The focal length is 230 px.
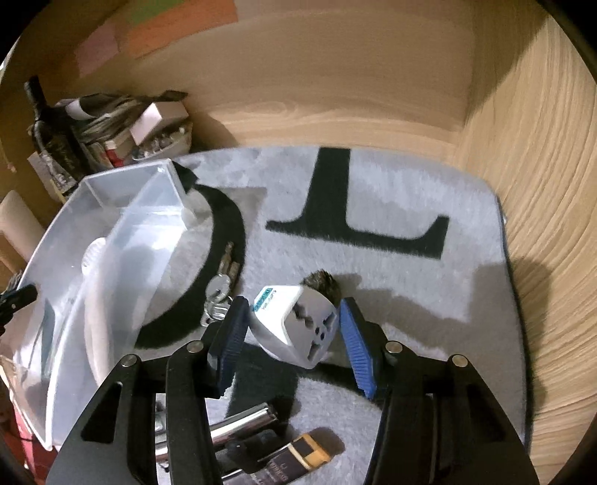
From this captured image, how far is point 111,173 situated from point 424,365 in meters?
0.300

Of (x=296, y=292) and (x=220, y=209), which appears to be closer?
(x=296, y=292)

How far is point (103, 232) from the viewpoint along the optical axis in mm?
234

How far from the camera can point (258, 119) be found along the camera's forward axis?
0.313 m

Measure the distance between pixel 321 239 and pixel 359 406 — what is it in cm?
13.6

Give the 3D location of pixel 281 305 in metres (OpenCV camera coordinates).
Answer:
(-0.005, 0.026, 0.101)

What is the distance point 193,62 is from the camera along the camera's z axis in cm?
23.9

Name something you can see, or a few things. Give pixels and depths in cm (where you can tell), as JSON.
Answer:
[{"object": "white plug adapter", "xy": [298, 320], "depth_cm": 10.0}, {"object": "grey mat", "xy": [392, 208], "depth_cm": 20.9}, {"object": "matching wooden side panel", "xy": [540, 168]}]

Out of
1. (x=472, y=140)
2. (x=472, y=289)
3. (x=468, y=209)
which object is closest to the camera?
(x=472, y=289)

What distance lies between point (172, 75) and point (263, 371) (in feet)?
1.369

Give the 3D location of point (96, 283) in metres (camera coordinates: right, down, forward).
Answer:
(-0.174, 0.032, 0.147)

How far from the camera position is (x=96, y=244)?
171mm

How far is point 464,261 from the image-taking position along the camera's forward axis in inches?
6.44

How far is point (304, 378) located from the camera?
0.131 metres

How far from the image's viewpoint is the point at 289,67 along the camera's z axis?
9.43 inches

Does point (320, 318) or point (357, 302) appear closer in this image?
point (320, 318)

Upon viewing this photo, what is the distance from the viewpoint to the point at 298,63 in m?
0.233

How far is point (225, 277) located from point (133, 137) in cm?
30.9
